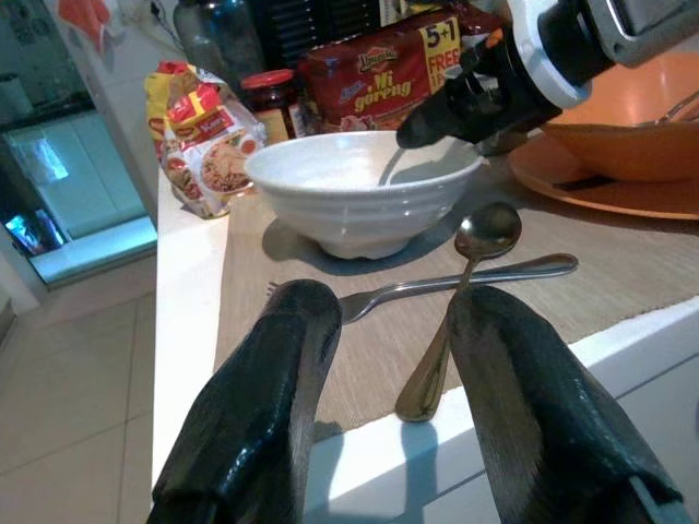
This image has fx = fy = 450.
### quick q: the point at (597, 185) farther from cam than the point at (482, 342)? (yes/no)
Yes.

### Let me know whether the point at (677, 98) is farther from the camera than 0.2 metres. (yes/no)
Yes.

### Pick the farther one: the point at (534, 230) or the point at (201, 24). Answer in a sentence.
Between the point at (534, 230) and the point at (201, 24), the object deeper in the scene is the point at (201, 24).

